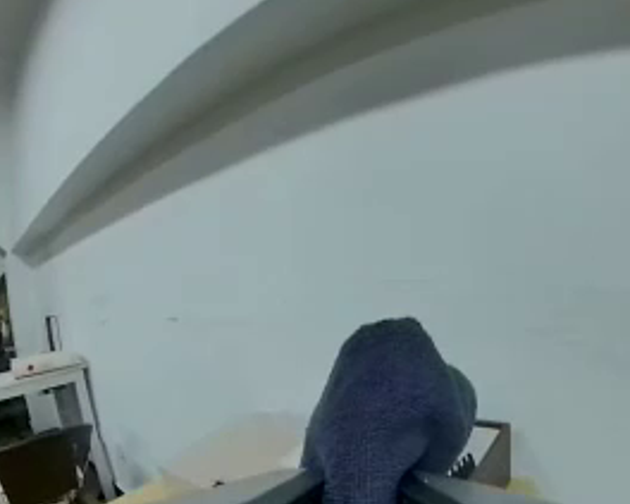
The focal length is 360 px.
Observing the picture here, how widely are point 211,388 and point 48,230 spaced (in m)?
1.66

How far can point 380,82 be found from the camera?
1.742ft

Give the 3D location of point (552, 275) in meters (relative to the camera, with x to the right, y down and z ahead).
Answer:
(0.289, 0.024, 0.382)

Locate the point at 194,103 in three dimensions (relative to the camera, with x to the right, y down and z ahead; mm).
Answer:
(-265, -324, 767)

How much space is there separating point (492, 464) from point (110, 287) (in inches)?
53.54

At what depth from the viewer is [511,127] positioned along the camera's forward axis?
41.0 centimetres

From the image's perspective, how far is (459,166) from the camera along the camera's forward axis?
458 mm

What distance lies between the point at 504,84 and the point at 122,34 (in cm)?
89.9

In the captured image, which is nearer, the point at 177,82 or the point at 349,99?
the point at 349,99

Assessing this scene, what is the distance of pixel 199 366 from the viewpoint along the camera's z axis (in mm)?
899

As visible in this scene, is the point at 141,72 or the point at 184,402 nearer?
the point at 141,72

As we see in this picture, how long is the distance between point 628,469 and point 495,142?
467 mm

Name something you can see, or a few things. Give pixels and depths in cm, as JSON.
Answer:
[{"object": "dark blue cloth", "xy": [366, 502], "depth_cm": 8.5}]

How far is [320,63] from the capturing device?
1.979 feet

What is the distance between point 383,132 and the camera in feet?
1.74

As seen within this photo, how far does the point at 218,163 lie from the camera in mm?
799

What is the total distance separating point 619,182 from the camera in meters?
0.33

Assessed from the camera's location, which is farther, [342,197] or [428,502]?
[342,197]
